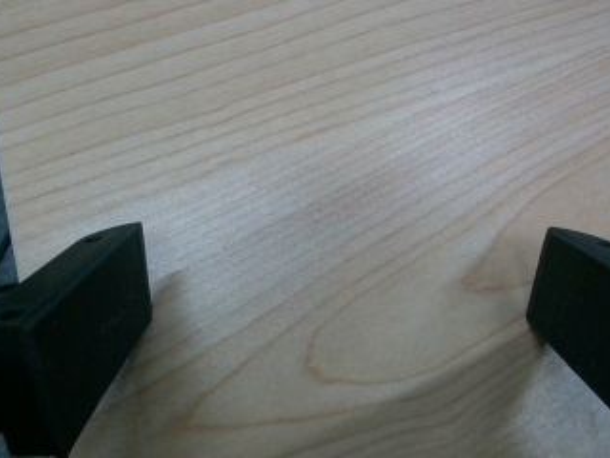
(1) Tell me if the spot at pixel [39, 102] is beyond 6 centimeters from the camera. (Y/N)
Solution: Y
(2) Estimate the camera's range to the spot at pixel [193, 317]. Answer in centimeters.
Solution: I'd estimate 9.6 centimeters.
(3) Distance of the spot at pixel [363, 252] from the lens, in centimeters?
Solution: The depth is 10.3 centimeters.
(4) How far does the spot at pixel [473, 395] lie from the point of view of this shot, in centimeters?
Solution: Depth: 9.0 centimeters.
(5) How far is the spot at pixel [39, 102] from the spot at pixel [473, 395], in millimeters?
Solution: Somewhere around 141 millimeters.
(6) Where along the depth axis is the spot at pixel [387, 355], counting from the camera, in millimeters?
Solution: It's 93 millimeters away.
